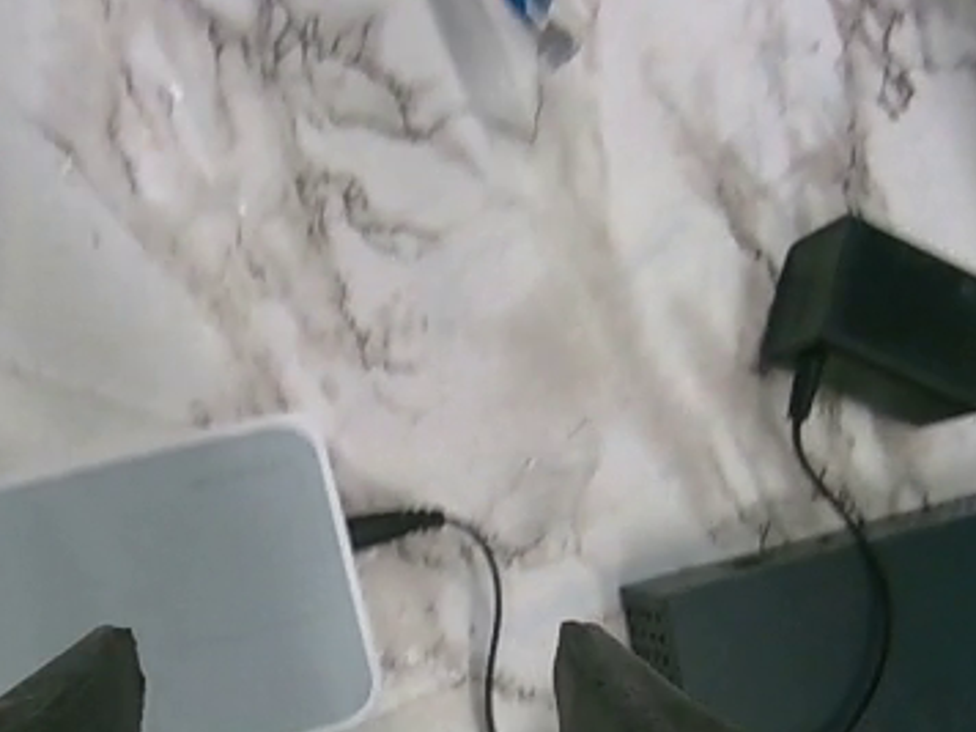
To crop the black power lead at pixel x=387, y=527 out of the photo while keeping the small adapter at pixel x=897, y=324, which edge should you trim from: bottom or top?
Bottom.
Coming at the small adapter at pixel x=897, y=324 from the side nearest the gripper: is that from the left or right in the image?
Left.
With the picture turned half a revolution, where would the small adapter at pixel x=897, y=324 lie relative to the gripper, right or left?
Left.
